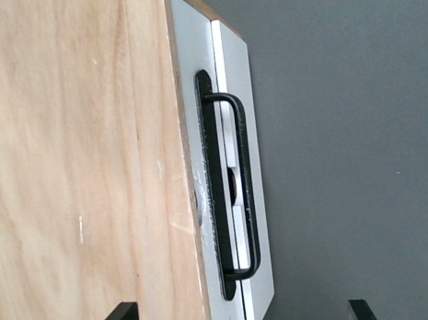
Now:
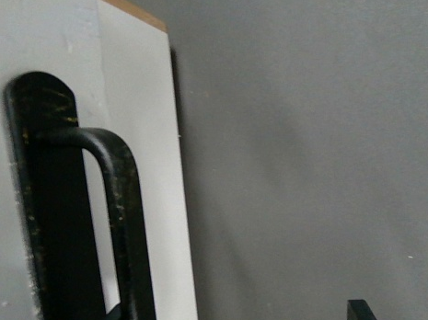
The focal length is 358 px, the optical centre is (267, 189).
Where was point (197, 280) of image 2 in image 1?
[264, 202]
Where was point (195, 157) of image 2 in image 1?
[262, 121]
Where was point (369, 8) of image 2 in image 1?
[369, 26]
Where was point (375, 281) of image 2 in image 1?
[379, 190]
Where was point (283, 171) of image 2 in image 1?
[320, 126]
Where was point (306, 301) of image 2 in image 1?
[336, 207]
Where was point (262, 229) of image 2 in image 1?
[307, 164]
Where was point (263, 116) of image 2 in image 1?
[306, 92]
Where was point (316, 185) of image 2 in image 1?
[340, 133]
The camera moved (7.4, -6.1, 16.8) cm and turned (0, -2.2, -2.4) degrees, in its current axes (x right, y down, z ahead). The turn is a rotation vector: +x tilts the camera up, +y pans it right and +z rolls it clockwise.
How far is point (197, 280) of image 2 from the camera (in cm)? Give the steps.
Match in image 1: (264, 202)
Lens distortion: small
With the camera's turn undone = (264, 202) rotated by (0, 2.2, 2.4) degrees = (277, 202)
Parallax in x = 277 - 197 = 80 px
Pixels from centre = 277 - 267 = 10 px
Depth = (focal length · move right - pixels from centre · move ahead) / parallax = (358 · 7.4 - 10 · 16.8) / 80 = (2649.2 - 168) / 80 = 2481.2 / 80 = 31.0 cm
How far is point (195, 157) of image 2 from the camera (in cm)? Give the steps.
Match in image 1: (262, 121)
Lens distortion: small
With the camera's turn undone = (262, 121) rotated by (0, 2.2, 2.4) degrees = (279, 121)
Parallax in x = 279 - 195 = 84 px
Pixels from centre = 279 - 267 = 12 px
Depth = (focal length · move right - pixels from centre · move ahead) / parallax = (358 · 7.4 - 12 · 16.8) / 84 = (2649.2 - 201.6) / 84 = 2447.6 / 84 = 29.1 cm
